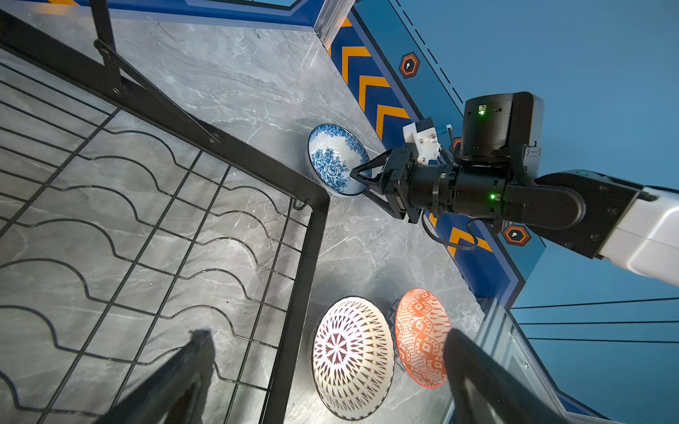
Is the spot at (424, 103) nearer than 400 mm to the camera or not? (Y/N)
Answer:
N
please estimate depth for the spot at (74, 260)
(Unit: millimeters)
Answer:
About 216 mm
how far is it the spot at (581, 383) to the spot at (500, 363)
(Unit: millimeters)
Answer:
About 185 mm
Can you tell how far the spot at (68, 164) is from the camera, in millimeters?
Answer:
About 230 mm
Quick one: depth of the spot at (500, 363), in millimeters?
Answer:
About 483 mm
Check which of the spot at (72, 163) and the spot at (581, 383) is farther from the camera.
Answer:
The spot at (581, 383)
